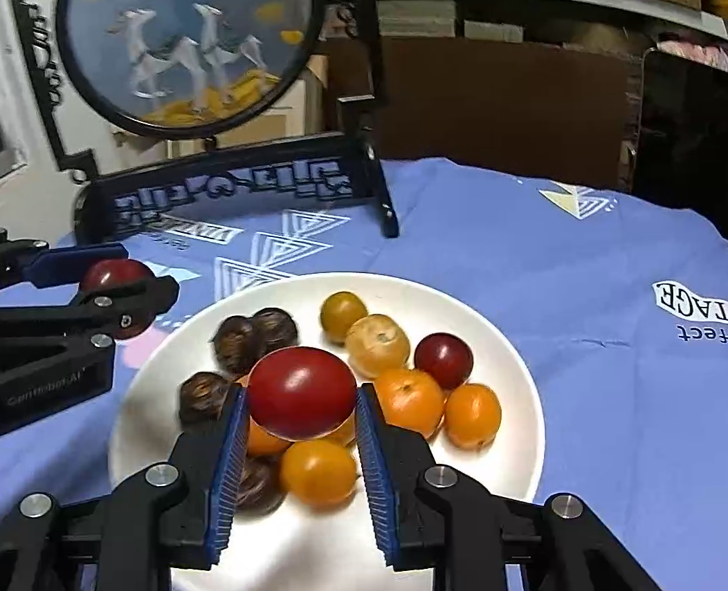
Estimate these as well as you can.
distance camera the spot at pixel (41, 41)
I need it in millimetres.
Around 314 mm.
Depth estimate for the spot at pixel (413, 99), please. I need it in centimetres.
Around 106.4 cm.
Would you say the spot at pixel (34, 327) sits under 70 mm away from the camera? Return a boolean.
False
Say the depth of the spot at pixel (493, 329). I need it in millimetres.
Around 279 mm.
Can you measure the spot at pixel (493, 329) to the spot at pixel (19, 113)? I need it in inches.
Around 56.9 in.
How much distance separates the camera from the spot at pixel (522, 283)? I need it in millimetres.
Around 364 mm.
